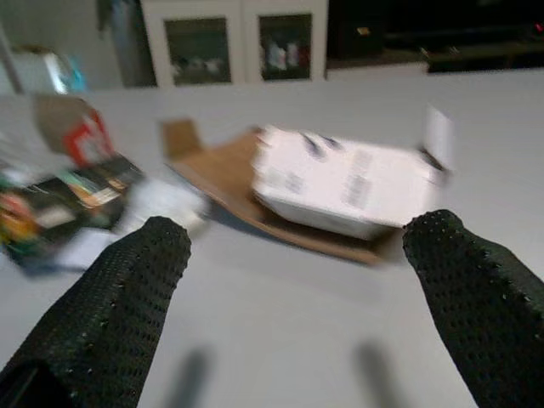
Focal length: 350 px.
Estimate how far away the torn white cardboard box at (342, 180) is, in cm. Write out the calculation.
Actual size ≈ 12.4 cm
Edges: (254, 190), (450, 168)
Size in the image = √((450 − 254)² + (190 − 168)²) = 197 px
Depth = focal length × actual size ÷ size in the image = 350 × 12.4 ÷ 197 = 22.0 cm
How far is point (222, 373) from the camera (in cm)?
15.0
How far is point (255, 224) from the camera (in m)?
0.23
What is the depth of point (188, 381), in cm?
14.8
